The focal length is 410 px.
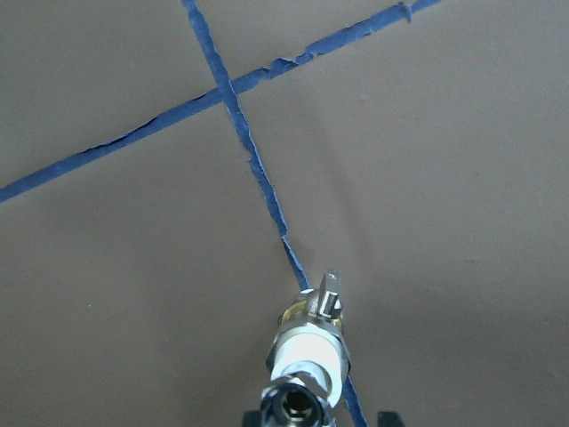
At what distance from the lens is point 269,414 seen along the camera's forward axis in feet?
0.53

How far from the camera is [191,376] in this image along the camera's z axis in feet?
0.98

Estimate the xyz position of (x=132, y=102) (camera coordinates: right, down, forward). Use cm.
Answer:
(-10.7, -7.6, 28.7)

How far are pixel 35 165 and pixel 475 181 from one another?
30.7cm

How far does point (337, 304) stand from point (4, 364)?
0.899 feet

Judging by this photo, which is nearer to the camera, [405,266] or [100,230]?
[405,266]

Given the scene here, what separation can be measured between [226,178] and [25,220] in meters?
0.16

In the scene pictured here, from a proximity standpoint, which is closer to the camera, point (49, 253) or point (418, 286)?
point (418, 286)

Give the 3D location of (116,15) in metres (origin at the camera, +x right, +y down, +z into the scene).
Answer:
(-0.117, -0.136, 0.283)

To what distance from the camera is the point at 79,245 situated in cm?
30.1

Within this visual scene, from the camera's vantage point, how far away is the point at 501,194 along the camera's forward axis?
26.3cm

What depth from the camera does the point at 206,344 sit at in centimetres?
29.6

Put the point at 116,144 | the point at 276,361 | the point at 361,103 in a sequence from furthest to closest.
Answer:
the point at 116,144
the point at 361,103
the point at 276,361

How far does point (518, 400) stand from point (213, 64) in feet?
1.00

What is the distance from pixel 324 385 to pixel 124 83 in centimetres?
23.6

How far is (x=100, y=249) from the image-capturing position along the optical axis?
11.80 inches

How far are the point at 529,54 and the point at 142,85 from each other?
25.2 cm

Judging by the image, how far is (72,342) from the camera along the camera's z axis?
0.31 metres

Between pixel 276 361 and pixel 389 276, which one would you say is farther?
pixel 389 276

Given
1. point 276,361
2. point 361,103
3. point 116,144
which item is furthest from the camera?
point 116,144

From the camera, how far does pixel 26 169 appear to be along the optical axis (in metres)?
0.30

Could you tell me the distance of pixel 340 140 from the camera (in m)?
0.27

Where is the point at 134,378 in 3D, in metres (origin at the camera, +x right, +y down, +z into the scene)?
(-0.112, 0.124, 0.306)
